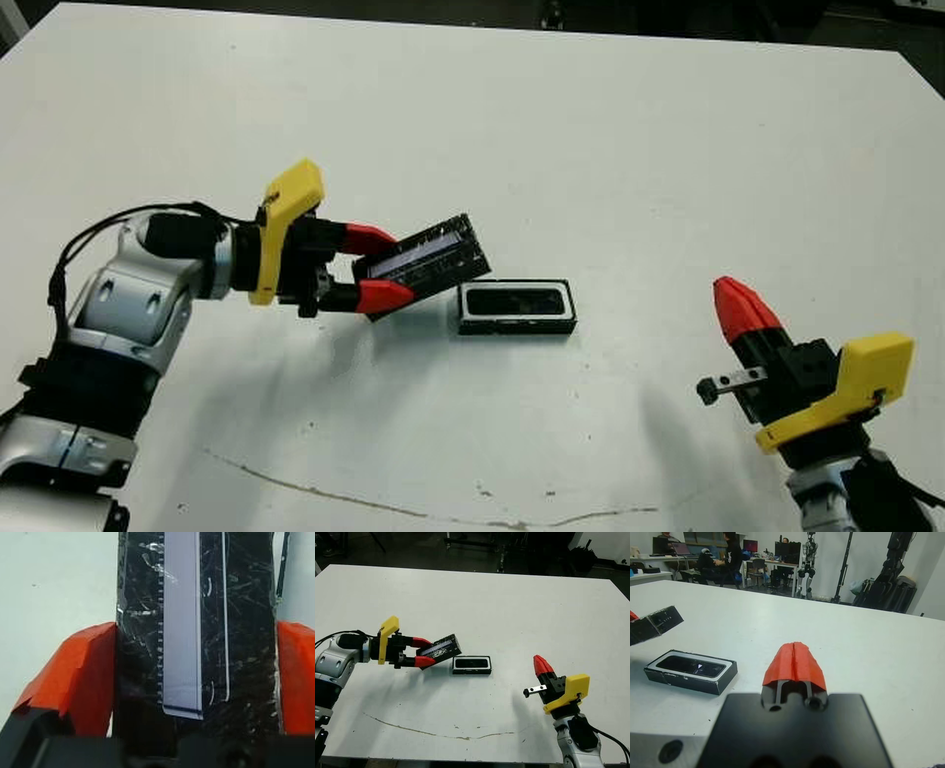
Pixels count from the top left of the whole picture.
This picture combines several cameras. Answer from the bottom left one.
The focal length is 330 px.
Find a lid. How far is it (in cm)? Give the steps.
Position in the image: (195, 597)
Edge pixels: (118, 602), (275, 596)
Size in pixels = √((275 - 118)² + (602 - 596)²) = 157 px
Real size ≈ 5.7 cm
Distance = focal length · real size / size in pixels = 330 · 5.7 / 157 = 12.0 cm
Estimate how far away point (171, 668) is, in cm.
11.5
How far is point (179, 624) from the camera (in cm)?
11.8
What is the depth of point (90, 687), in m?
0.095
